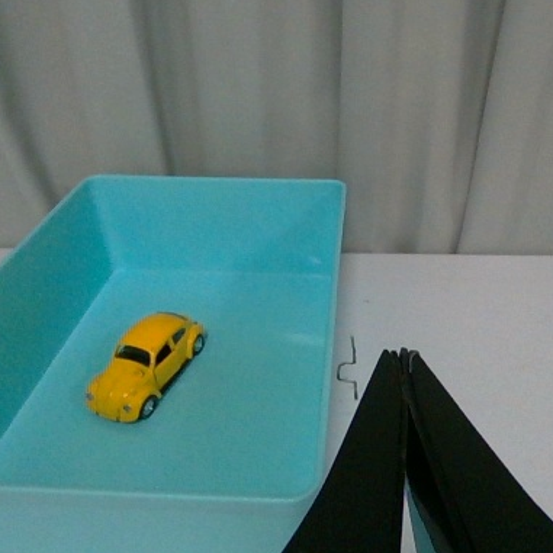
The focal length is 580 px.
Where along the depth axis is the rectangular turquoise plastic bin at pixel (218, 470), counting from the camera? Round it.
roughly 38 centimetres
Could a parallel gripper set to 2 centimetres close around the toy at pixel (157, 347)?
no
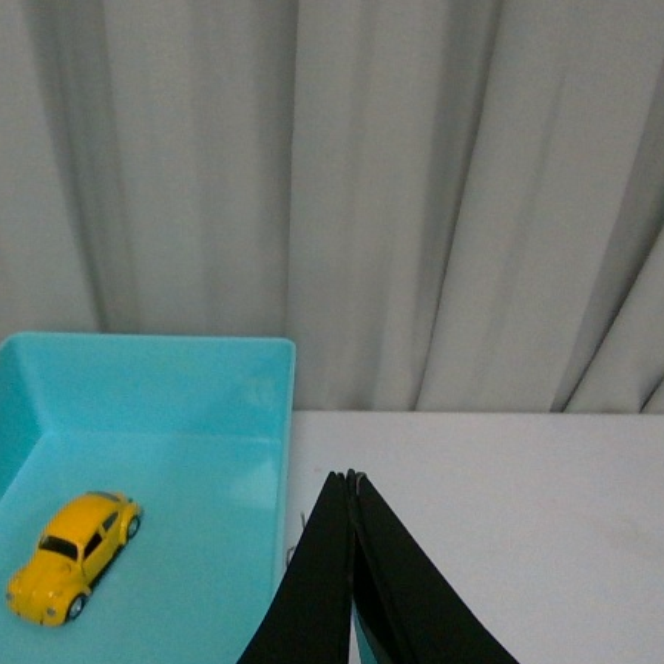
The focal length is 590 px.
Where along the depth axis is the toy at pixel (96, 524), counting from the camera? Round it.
roughly 40 centimetres
